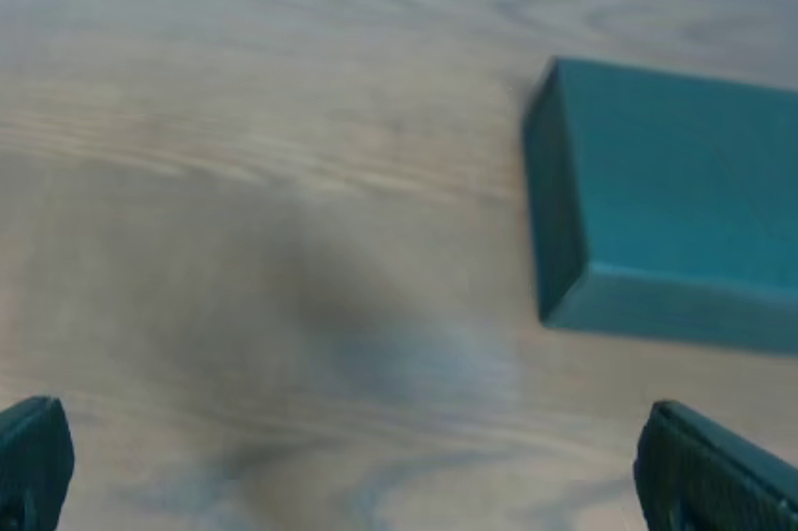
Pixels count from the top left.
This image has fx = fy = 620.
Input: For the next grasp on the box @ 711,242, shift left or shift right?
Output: right
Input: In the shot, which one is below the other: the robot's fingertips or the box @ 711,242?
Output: the robot's fingertips
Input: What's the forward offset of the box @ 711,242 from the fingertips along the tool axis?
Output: 25.2 cm
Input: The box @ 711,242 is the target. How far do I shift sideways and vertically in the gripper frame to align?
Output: right: 21.6 cm, down: 10.5 cm
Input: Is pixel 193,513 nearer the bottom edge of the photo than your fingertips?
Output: yes
